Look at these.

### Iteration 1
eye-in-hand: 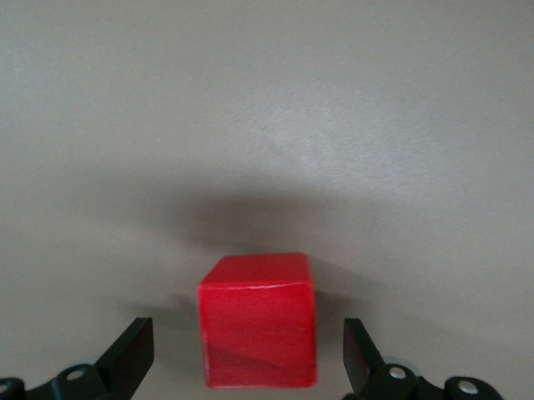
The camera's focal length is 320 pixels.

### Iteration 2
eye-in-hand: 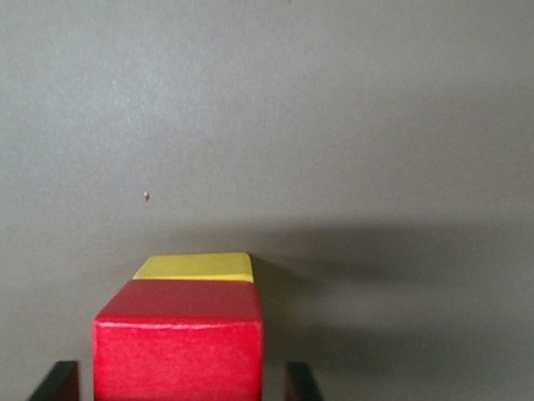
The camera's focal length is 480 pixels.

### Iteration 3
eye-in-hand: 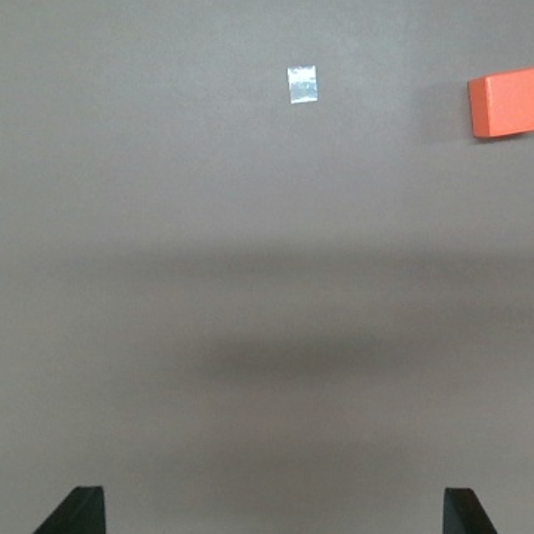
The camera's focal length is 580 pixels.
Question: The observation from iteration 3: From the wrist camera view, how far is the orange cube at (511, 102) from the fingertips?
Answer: approximately 405 millimeters

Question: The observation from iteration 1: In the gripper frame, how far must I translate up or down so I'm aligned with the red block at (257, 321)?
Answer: 20 millimeters up

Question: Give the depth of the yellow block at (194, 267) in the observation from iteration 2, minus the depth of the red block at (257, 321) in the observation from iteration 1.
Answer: 79 millimeters

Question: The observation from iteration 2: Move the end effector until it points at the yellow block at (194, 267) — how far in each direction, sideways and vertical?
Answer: 3 millimeters right and 31 millimeters up

